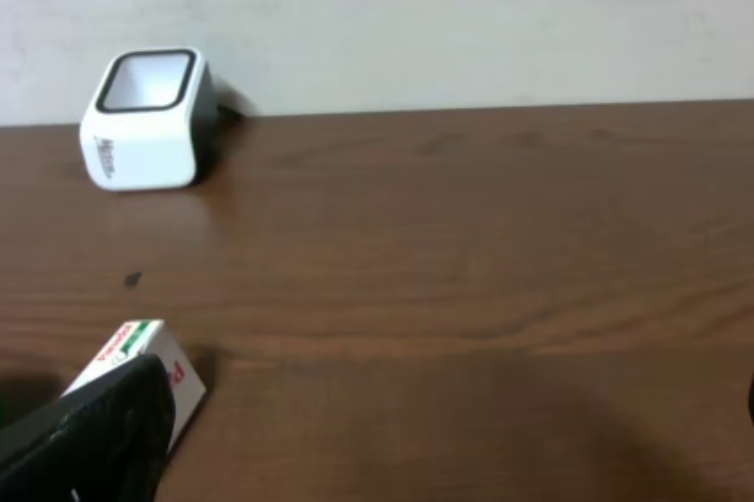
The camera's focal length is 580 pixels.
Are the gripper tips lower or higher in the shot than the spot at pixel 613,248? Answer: Lower.
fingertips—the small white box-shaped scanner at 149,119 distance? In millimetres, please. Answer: 446 mm.
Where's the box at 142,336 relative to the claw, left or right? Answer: Left.
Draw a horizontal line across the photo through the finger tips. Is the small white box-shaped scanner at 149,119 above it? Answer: Yes.
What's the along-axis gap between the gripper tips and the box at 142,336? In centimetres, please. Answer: 14.0 cm.
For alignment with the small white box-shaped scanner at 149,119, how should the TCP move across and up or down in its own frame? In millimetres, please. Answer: Left: 244 mm and down: 67 mm.
